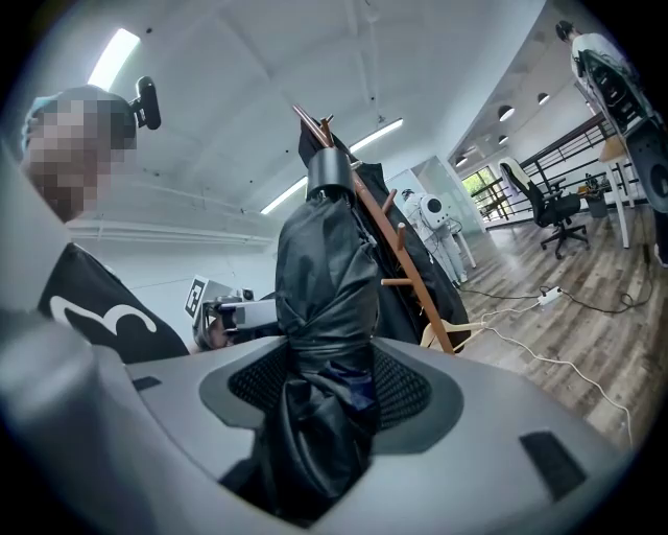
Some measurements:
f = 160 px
The estimated distance from the point at (204,268) to the umbrella at pixel (325,273) is 3.65 metres.
The image puts the umbrella at pixel (325,273) at a depth of 0.09 metres.
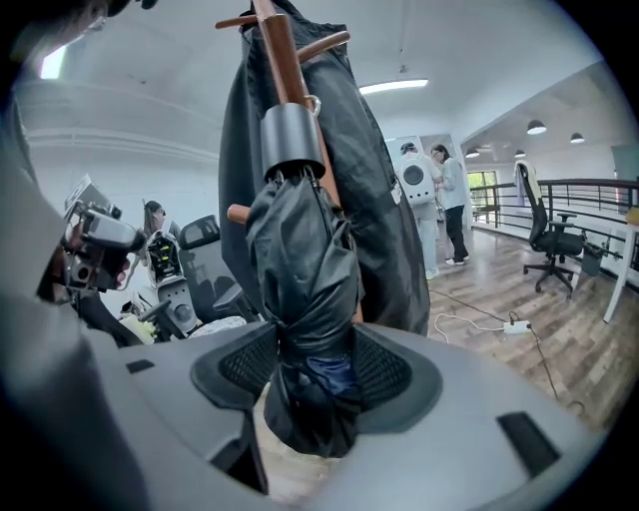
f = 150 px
The estimated distance from the umbrella at pixel (299,279) to the point at (225,258) is 0.26 metres.
The image puts the umbrella at pixel (299,279) at a depth of 0.08 metres.
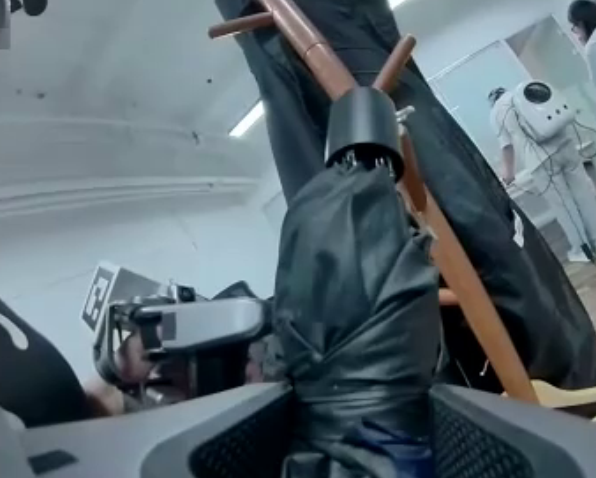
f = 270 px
The estimated distance from the handle at pixel (365,131) to the point at (577,378) is 0.41 metres.
The image puts the point at (166,50) at a depth of 2.62 metres.
